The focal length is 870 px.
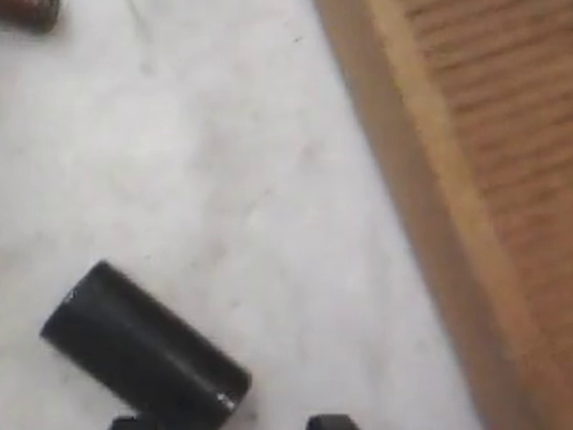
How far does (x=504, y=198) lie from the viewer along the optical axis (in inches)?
6.66

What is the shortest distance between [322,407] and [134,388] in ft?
0.121

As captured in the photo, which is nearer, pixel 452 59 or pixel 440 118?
pixel 440 118

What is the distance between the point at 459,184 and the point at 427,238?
0.079ft

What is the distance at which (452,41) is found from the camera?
0.171 meters

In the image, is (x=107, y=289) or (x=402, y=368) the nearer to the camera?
(x=107, y=289)

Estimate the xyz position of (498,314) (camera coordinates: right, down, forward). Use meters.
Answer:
(0.031, 0.015, 0.130)

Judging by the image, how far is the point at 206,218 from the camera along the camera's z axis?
0.533ft

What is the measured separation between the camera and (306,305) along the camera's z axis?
0.163m

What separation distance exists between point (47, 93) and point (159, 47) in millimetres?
23

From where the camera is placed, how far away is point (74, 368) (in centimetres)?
15.6

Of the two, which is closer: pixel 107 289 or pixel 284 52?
pixel 107 289

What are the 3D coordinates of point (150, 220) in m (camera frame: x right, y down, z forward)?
(-0.025, 0.001, 0.161)

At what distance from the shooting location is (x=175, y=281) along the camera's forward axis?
16.0 cm

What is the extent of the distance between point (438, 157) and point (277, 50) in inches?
1.98

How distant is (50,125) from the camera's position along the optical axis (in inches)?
6.32

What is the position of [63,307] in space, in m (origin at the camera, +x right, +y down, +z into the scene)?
(-0.037, 0.015, 0.143)

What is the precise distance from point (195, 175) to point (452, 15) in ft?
0.192

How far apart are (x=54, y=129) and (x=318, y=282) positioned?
0.187 ft

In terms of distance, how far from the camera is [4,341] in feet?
0.508

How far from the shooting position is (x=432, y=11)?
6.78 inches
